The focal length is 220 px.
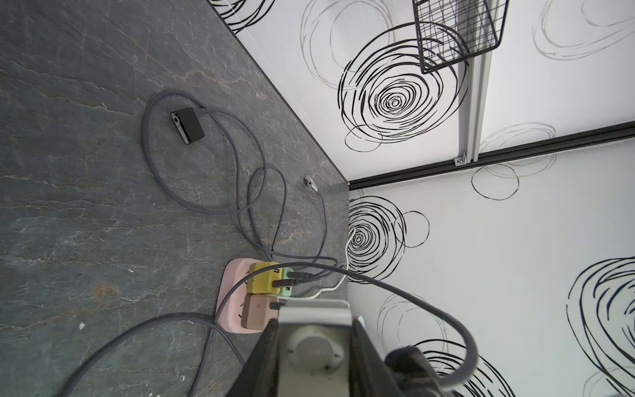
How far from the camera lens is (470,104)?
53.4 cm

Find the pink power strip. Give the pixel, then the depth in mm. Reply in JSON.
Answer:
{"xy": [234, 302], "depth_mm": 307}

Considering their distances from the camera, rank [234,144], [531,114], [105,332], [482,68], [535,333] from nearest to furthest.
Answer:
1. [105,332]
2. [234,144]
3. [482,68]
4. [535,333]
5. [531,114]

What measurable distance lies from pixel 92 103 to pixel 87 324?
0.20m

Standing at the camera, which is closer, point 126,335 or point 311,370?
point 311,370

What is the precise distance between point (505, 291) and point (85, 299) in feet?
2.70

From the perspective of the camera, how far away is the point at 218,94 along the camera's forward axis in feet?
1.22

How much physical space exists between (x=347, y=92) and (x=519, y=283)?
2.122ft

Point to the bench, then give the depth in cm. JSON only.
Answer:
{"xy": [86, 172], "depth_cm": 21.5}

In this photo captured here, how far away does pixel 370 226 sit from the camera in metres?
0.84

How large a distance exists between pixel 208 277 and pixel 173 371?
10.2 centimetres

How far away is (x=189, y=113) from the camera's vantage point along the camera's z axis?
0.30 meters

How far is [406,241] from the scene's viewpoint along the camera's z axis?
757mm

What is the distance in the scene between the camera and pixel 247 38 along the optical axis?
0.47m

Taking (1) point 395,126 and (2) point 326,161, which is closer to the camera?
(1) point 395,126

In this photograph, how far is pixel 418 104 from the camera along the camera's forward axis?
1.913 feet

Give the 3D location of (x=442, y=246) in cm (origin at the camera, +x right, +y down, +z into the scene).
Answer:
(40.0, 13.6, 69.9)

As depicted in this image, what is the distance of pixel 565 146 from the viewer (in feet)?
2.06

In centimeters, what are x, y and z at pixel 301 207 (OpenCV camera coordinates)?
(-3.4, 1.7, 54.9)
